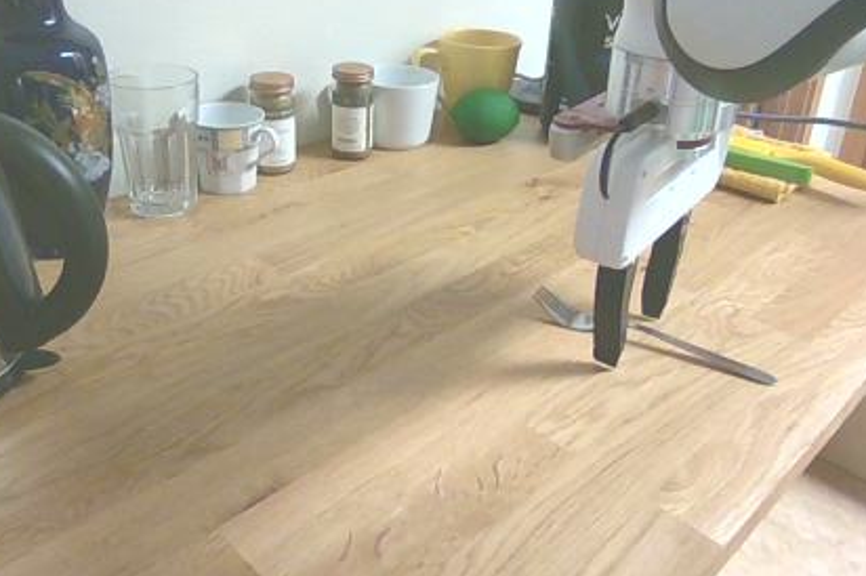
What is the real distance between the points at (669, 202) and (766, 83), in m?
0.175
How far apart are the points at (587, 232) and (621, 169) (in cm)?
4.7
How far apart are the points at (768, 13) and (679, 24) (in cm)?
4.4
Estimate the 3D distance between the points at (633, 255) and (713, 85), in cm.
16.4
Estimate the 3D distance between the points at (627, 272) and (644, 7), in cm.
17.5
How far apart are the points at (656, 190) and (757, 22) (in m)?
0.171
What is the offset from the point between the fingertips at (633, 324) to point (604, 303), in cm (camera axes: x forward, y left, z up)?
-5.3, 3.6, 2.3
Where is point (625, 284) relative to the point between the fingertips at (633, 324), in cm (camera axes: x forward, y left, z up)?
-7.3, 2.6, 3.8
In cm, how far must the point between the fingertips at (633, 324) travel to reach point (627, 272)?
9.5
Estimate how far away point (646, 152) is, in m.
0.502
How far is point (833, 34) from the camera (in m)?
0.373
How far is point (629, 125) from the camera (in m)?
0.499
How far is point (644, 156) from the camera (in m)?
0.500
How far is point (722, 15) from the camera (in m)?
0.391
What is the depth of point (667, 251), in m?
0.644
